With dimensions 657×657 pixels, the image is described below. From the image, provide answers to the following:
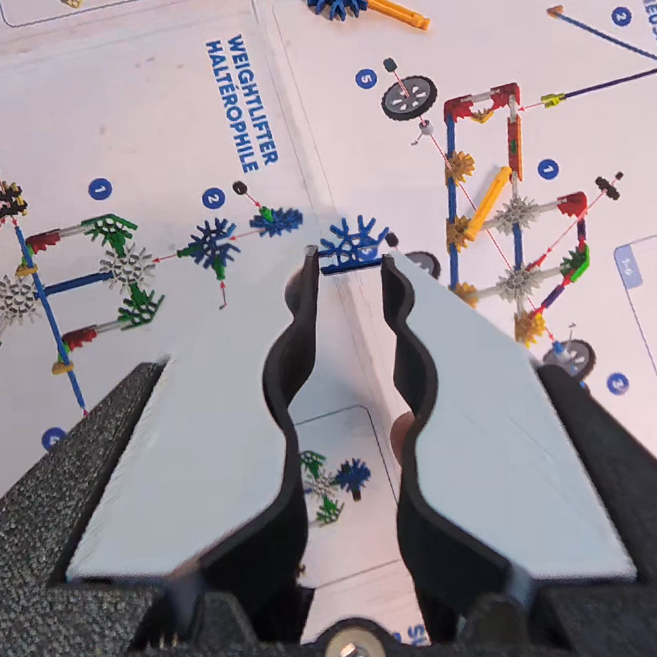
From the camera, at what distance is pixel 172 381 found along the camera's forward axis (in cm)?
9.4

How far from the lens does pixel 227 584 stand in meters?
0.068

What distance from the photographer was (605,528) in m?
0.067

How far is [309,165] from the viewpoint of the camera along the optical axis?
0.167 m

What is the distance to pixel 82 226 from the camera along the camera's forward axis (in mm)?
165

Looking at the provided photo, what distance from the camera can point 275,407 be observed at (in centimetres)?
8.9

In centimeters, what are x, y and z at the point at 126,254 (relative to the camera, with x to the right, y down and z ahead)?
(-5.9, -2.2, 16.4)

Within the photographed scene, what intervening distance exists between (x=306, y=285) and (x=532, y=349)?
8.0 cm

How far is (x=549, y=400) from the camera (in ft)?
0.287

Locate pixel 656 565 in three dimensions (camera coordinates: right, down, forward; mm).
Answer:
(39, 28, 63)

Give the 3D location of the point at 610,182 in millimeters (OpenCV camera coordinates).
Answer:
(91, -47, 167)

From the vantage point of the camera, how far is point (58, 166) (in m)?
0.166

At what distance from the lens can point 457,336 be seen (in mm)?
103
